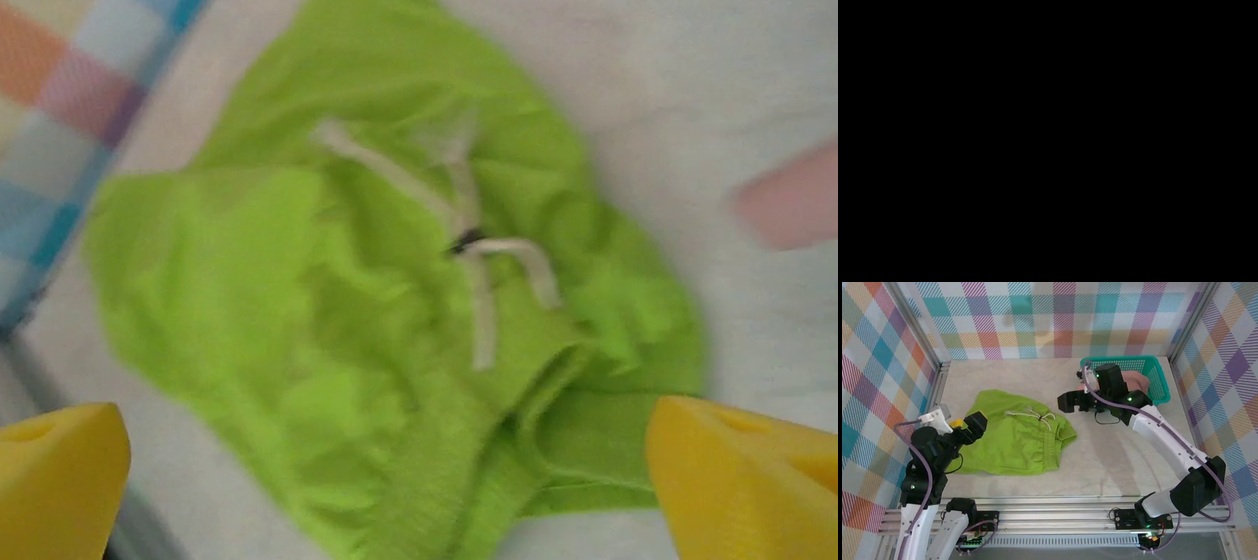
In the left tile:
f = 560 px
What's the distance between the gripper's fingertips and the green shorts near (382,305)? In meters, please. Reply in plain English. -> Distance from the fingertips to the green shorts near (382,305): 0.254 m.
